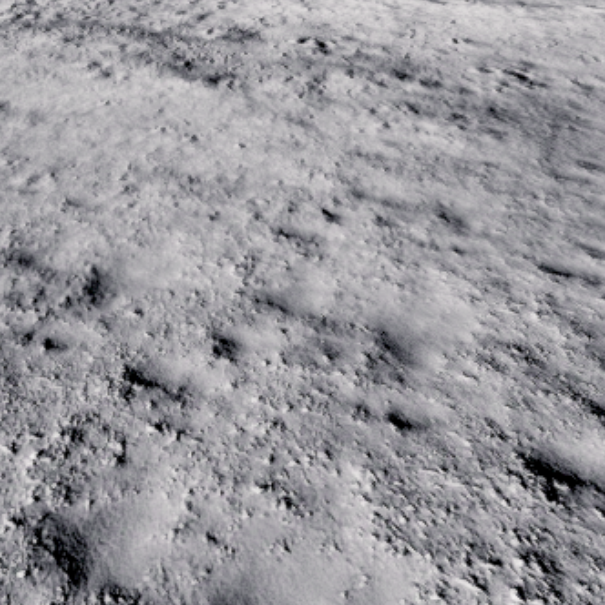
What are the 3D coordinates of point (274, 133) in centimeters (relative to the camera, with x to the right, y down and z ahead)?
(-67, -392, 1405)

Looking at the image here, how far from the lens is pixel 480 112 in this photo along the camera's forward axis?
606 inches

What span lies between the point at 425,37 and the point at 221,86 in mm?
10004

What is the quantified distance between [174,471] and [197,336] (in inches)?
88.4

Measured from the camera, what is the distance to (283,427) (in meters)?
5.45

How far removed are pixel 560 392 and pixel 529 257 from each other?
10.7ft

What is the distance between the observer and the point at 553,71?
18832 millimetres

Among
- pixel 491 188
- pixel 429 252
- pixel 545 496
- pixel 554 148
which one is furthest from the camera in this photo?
pixel 554 148

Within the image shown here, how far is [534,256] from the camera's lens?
875cm

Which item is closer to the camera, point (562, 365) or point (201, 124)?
point (562, 365)

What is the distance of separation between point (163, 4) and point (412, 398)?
33658 millimetres

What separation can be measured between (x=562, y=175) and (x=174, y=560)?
1056 centimetres

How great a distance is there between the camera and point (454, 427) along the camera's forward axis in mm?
5434

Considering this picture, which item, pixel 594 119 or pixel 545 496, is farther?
pixel 594 119

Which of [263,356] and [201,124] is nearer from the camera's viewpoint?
[263,356]

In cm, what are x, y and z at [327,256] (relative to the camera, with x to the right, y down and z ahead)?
(37, -67, 882)

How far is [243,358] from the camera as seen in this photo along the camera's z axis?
6515 millimetres

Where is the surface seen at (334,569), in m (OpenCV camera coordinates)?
(0.23, 1.92, 4.06)

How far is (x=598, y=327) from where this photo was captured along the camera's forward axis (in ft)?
23.0

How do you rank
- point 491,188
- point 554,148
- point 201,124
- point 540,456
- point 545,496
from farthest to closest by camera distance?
point 201,124 → point 554,148 → point 491,188 → point 540,456 → point 545,496

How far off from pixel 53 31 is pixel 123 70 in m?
9.04

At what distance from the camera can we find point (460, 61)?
66.0 feet

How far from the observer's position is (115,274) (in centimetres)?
842
